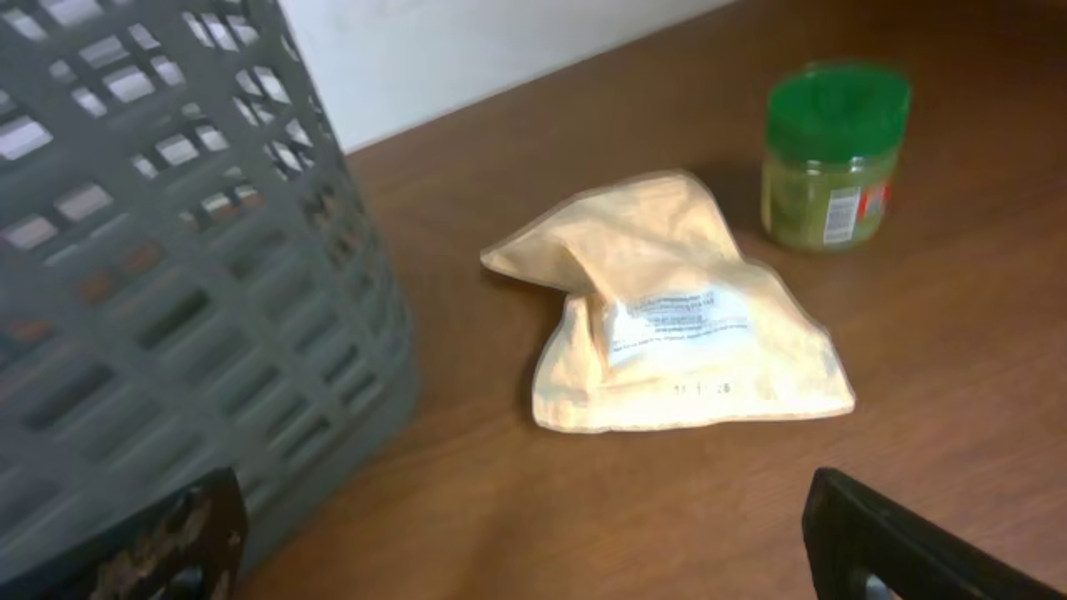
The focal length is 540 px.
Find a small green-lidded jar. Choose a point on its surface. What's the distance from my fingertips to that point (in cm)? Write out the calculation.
Where the fingertips would meet: pixel (527, 497), depth ≈ 9.5 cm
Small green-lidded jar: pixel (839, 105), depth ≈ 28.0 cm
Forward = object depth − fingertip depth = 28.0 − 9.5 = 18.5 cm
Right of the fingertips ≈ 16.2 cm
Down from the fingertips ≈ -13.5 cm
Total distance = √(forward² + right² + down²) = √(18.5² + 16.2² + (-13.5)²) = 28.1 cm
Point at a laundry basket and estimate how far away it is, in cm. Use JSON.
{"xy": [205, 325], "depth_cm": 19.7}
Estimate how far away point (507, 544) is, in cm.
25.0
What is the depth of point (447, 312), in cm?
37.0
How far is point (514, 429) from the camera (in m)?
0.292
